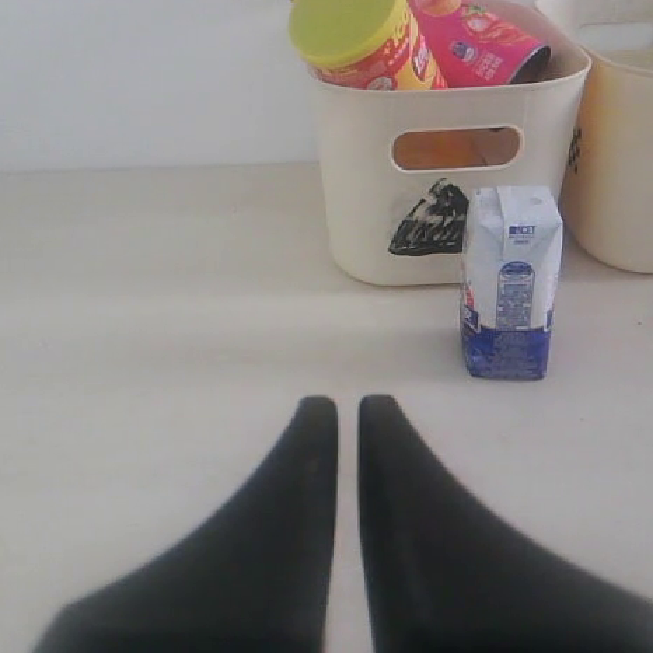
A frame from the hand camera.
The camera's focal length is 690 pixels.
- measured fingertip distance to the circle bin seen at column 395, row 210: 0.34 metres
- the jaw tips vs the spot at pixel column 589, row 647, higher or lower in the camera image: higher
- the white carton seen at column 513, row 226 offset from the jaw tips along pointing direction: 0.23 metres
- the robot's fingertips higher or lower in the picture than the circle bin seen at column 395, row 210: lower
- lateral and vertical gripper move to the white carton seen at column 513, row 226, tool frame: 0.08 metres to the right, 0.02 metres down
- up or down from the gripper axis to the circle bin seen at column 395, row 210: down
